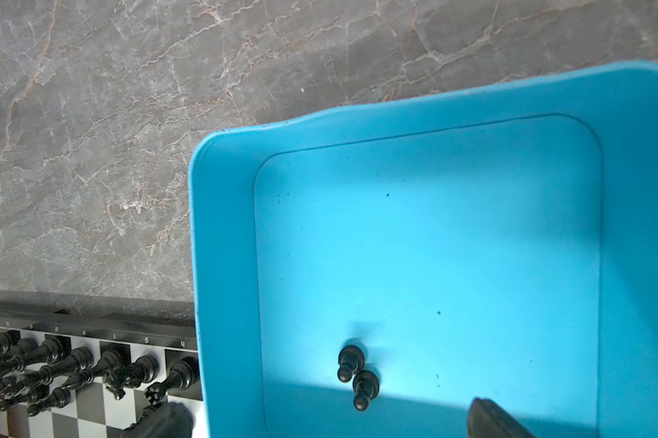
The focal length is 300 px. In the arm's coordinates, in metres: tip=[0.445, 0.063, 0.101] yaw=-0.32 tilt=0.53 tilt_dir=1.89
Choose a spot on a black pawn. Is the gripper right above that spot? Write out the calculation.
Black pawn: pixel (350, 359)
Where the gripper would land: (371, 330)
Offset right in the image ≈ -0.010 m
Offset up in the image ≈ -0.013 m
Image right, in the arm's axes = (cos(yaw), sin(yaw)) = (cos(-0.32), sin(-0.32)) = (0.949, -0.315)
Image up, in the arm's axes = (-sin(yaw), cos(yaw)) = (0.315, 0.949)
Move = offset right × image right + offset up × image up = -0.010 × (0.949, -0.315) + (-0.013) × (0.315, 0.949) = (-0.014, -0.009) m
Goal = tip + move = (0.445, 0.063) + (-0.014, -0.009) = (0.431, 0.054) m
Length of the move = √((-0.014)² + (-0.009)²) = 0.017 m
Lined up (within 0.02 m)? 0.017 < 0.02, so yes
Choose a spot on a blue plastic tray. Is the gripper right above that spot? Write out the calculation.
Blue plastic tray: pixel (476, 232)
Where the gripper would land: (371, 330)
Offset right in the image ≈ 0.054 m
Offset up in the image ≈ 0.055 m
Image right, in the arm's axes = (cos(yaw), sin(yaw)) = (cos(-0.32), sin(-0.32)) = (0.949, -0.315)
Image up, in the arm's axes = (-sin(yaw), cos(yaw)) = (0.315, 0.949)
Move = offset right × image right + offset up × image up = 0.054 × (0.949, -0.315) + 0.055 × (0.315, 0.949) = (0.069, 0.035) m
Goal = tip + move = (0.445, 0.063) + (0.069, 0.035) = (0.514, 0.098) m
Length of the move = √(0.069² + 0.035²) = 0.077 m
Lined up (within 0.02 m)? 0.077 ≥ 0.02, so no
